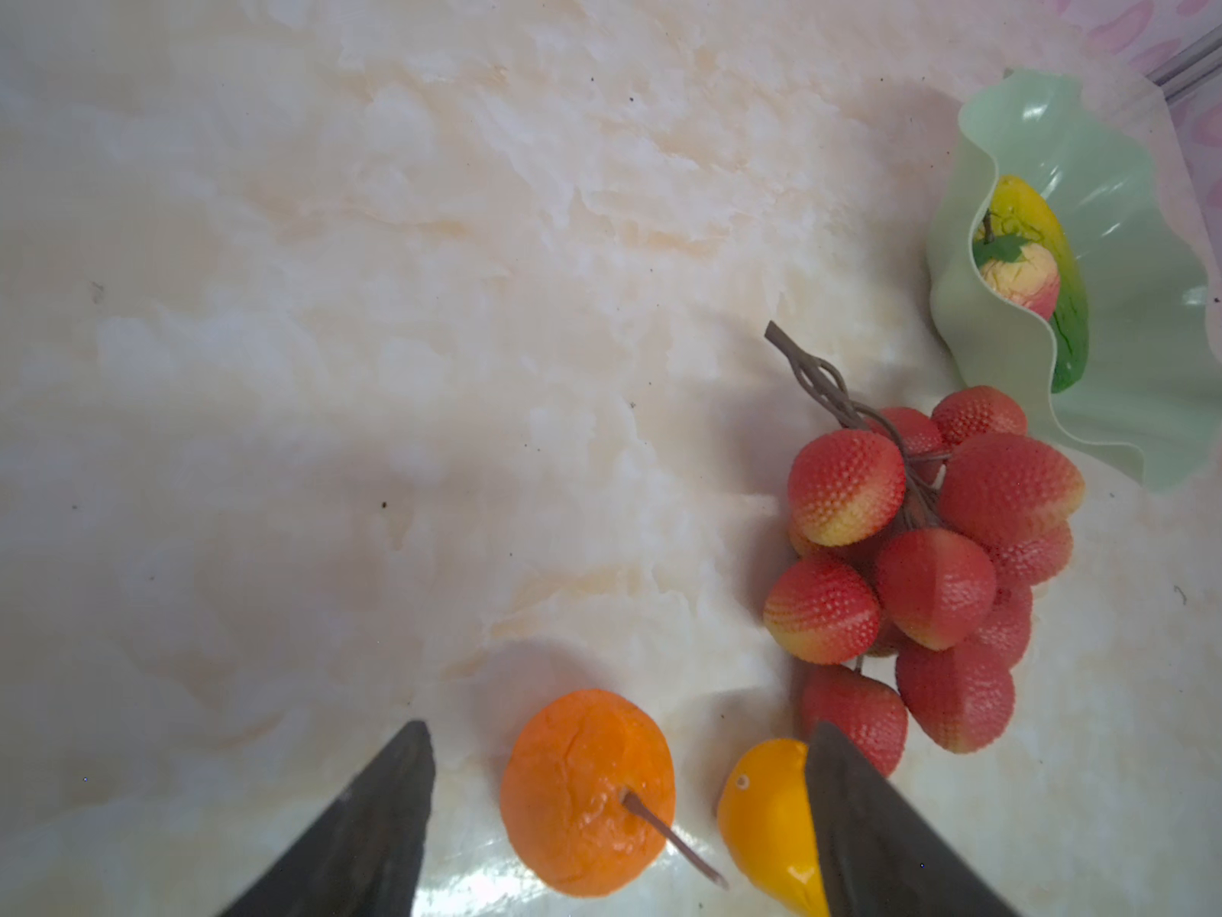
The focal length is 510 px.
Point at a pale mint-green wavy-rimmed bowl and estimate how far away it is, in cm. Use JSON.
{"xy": [1140, 412], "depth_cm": 30.8}
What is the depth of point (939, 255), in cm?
28.7
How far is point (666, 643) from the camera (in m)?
0.192
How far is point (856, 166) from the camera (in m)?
0.307
